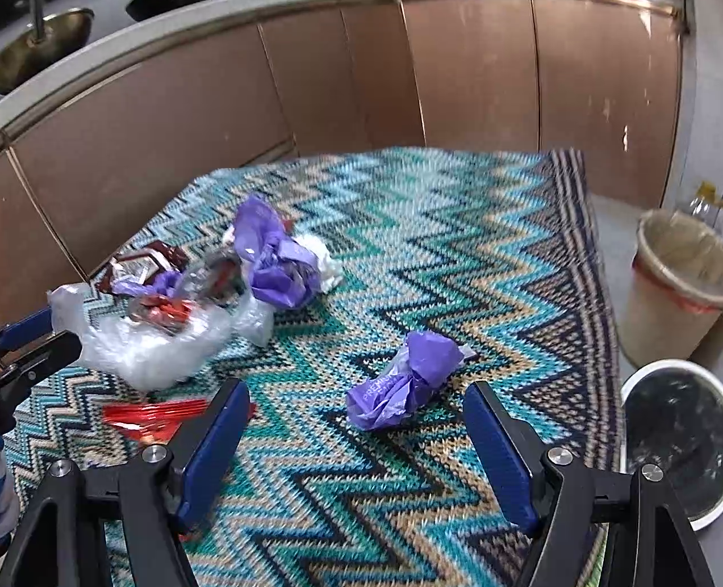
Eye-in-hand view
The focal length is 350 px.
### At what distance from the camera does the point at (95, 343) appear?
0.199 metres

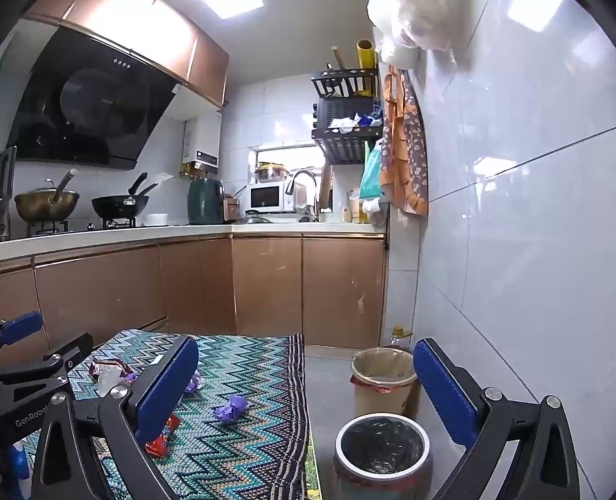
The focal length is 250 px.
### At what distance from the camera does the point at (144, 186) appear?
1.380 metres

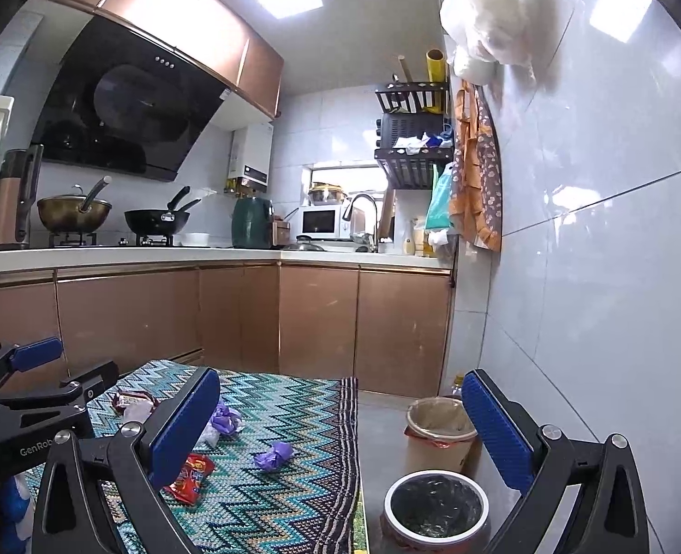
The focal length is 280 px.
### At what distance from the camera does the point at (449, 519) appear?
0.500 metres

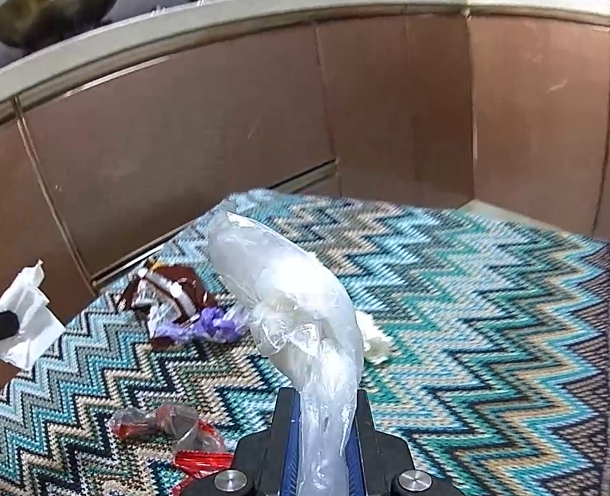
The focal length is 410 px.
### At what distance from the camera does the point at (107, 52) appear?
0.528 metres

